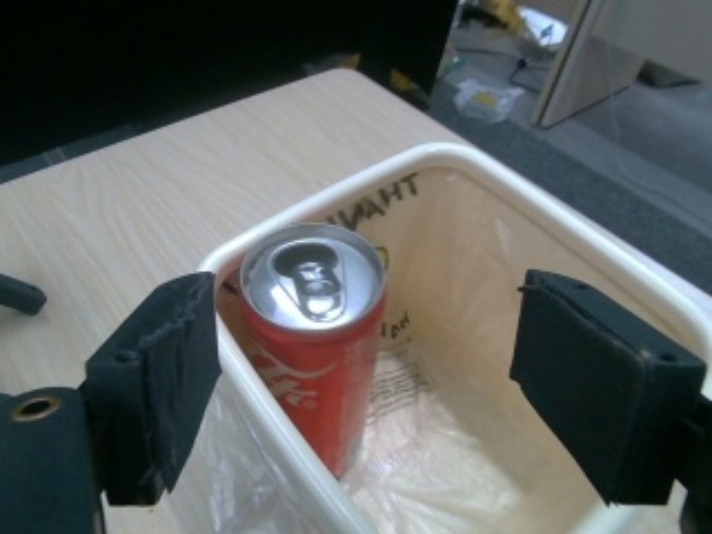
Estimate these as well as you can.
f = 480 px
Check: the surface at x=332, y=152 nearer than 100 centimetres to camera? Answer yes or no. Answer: Yes
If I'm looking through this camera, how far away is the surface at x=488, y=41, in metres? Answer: Somewhere near 2.089 metres.
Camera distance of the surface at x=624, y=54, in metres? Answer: Looks like 1.721 metres.
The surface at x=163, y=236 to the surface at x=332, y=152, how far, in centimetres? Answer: Roughly 18.7 centimetres.
